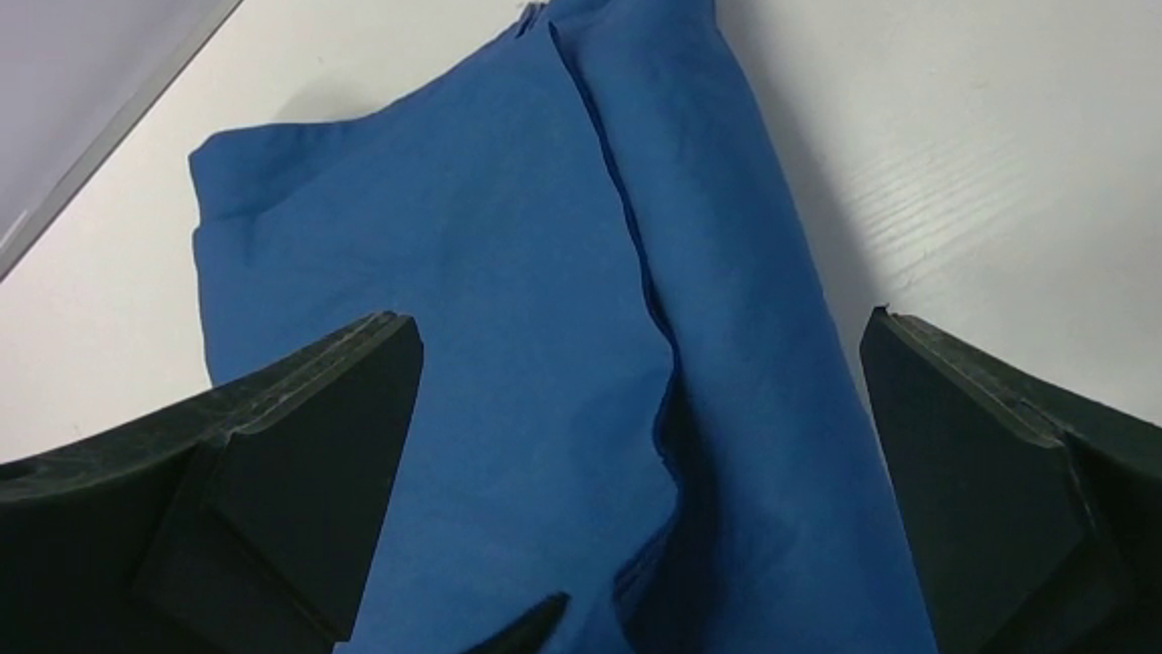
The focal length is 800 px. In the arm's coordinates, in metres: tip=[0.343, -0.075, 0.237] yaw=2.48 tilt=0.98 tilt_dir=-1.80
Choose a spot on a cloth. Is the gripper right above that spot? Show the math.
Cloth: at (642, 437)
Where the gripper would land: (912, 252)
Error right in the image ≈ -0.092 m
Error up in the image ≈ -0.077 m
Image right, in the arm's axes = (cos(yaw), sin(yaw)) = (cos(2.48), sin(2.48)) = (-0.789, 0.614)
Image up, in the arm's axes = (-sin(yaw), cos(yaw)) = (-0.614, -0.789)
Move = error right * image right + error up * image up = -0.092 * (-0.789, 0.614) + (-0.077) * (-0.614, -0.789) = (0.120, 0.004) m
Target = tip + move = (0.343, -0.075) + (0.120, 0.004) = (0.463, -0.071) m
Distance to move = sqrt(0.120^2 + 0.004^2) = 0.120 m
Lined up (within 0.02 m)? 0.120 >= 0.02, so no
